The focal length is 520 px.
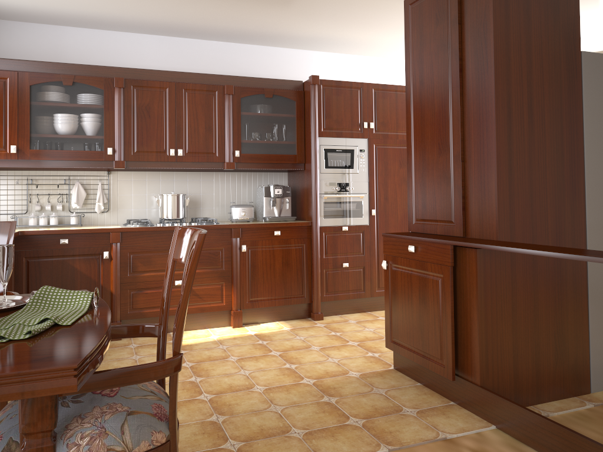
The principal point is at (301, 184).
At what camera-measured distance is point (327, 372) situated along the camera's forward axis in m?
3.01

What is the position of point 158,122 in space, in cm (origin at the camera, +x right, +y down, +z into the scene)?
(-111, -48, 406)

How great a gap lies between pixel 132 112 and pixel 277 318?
6.57 ft

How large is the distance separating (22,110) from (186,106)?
3.81 ft

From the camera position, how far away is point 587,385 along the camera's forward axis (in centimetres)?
263

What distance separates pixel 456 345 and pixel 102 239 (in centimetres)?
255

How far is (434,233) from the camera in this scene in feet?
9.42

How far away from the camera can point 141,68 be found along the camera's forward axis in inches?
176

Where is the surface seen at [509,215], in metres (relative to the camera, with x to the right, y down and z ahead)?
(0.99, 0.15, 2.48)

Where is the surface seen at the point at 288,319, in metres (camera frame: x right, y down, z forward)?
(-0.10, 1.12, 4.30)

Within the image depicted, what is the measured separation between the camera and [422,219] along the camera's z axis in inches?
118

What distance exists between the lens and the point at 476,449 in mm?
2086

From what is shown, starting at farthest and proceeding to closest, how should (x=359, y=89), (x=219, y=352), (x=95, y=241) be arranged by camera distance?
(x=359, y=89) → (x=95, y=241) → (x=219, y=352)

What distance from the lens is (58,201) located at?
4.19 m

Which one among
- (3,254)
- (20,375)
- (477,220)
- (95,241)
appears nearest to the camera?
(20,375)

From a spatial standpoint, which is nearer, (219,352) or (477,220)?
(477,220)

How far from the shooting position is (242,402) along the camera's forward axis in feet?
8.45

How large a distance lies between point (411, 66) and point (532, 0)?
743 mm

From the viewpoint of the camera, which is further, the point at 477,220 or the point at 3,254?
the point at 477,220

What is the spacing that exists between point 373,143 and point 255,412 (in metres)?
2.73

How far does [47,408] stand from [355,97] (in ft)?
13.1

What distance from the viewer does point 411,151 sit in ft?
10.1
